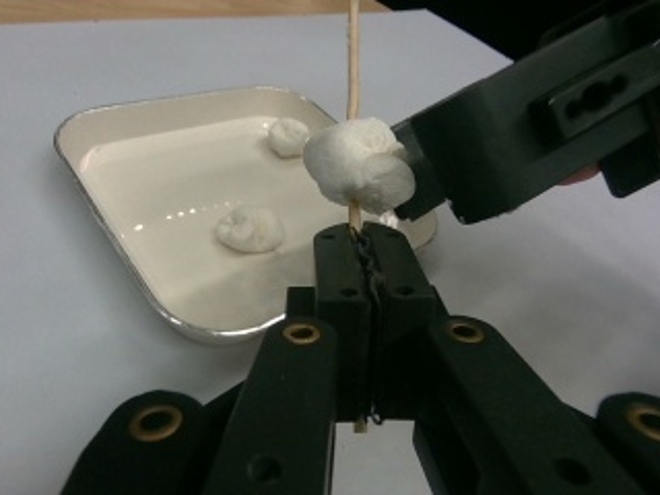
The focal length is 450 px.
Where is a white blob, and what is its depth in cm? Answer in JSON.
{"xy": [248, 227], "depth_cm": 20.1}
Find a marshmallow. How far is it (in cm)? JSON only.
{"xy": [357, 168], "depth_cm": 10.2}
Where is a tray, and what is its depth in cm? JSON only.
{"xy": [172, 159], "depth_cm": 23.9}
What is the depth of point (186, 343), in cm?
17.0
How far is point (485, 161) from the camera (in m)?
0.08
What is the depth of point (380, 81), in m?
0.37
